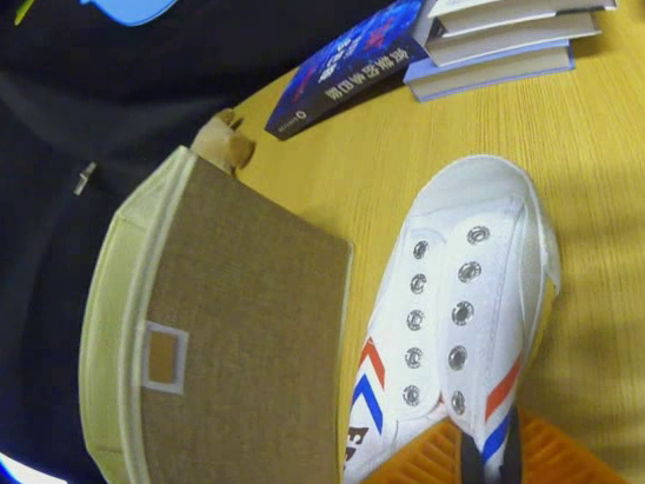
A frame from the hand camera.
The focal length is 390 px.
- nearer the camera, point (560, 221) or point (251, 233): Point (560, 221).
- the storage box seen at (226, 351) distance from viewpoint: 0.228 m.
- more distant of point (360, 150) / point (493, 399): Point (360, 150).
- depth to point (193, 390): 0.203 m.
